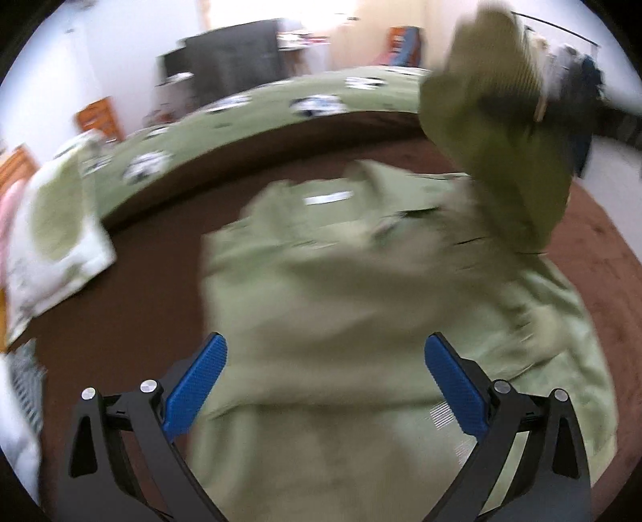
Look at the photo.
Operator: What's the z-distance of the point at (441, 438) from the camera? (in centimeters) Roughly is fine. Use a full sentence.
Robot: The camera's distance to the point at (441, 438) comes out to 17 centimetres.
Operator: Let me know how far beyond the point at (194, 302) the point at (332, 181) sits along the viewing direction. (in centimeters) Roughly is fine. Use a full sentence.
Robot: Along the optical axis, the point at (332, 181) is offset behind the point at (194, 302) by 12 centimetres.
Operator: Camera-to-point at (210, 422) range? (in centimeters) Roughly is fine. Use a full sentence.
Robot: The camera is separated from the point at (210, 422) by 19 centimetres.
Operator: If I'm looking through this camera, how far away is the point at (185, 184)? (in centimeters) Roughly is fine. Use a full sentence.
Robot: The photo places the point at (185, 184) at a depth of 44 centimetres.
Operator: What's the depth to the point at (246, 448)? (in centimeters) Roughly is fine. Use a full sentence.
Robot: The estimated depth of the point at (246, 448) from the camera is 18 centimetres.
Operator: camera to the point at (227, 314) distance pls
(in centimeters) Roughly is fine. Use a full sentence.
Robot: In camera coordinates, the point at (227, 314) has a depth of 27 centimetres.
